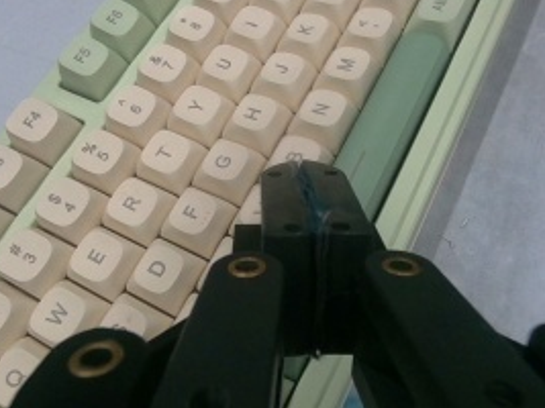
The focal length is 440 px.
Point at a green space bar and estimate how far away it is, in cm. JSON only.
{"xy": [378, 141], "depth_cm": 13.0}
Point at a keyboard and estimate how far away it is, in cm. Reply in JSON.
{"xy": [217, 80], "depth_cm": 14.6}
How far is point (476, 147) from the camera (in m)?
0.156
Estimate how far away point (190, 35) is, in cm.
15.2
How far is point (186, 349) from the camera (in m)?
0.060
